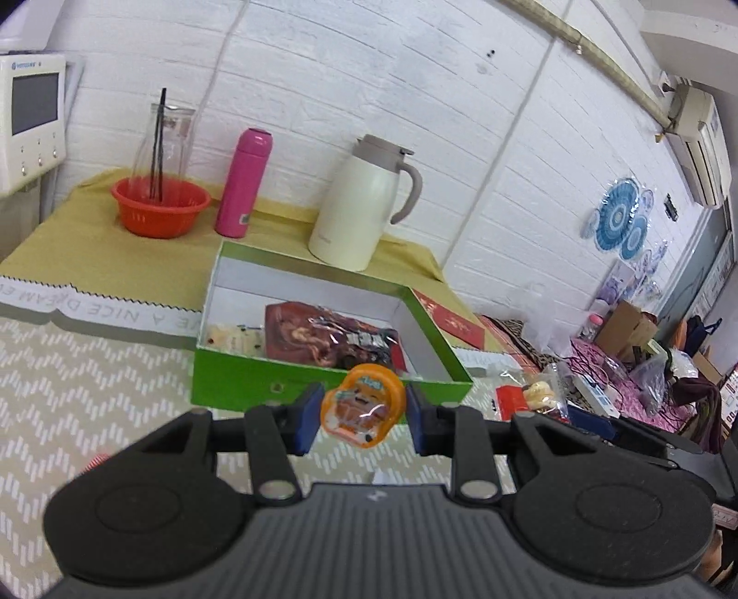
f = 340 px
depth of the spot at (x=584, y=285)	119.7 centimeters.
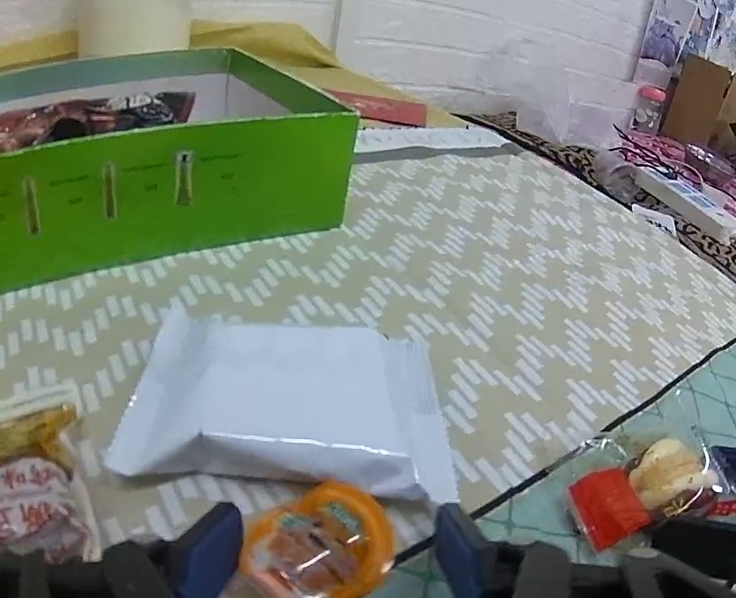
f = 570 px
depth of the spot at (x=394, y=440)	16.5 centimeters.
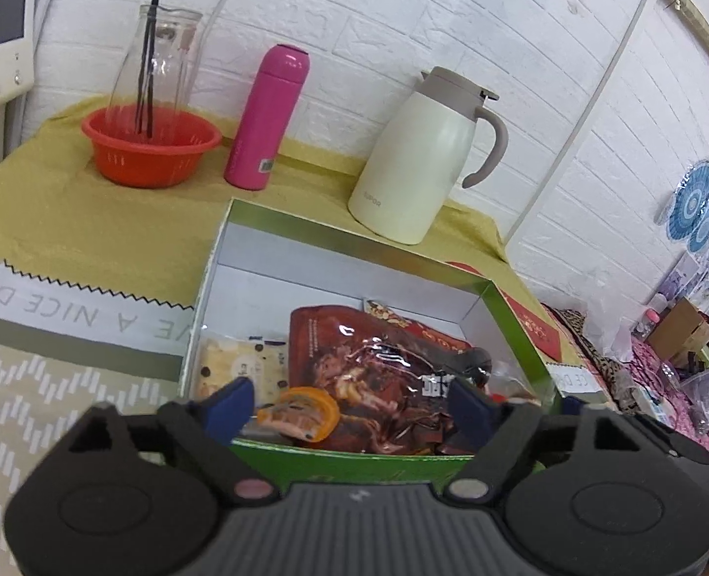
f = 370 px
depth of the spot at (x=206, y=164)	46.8 centimeters.
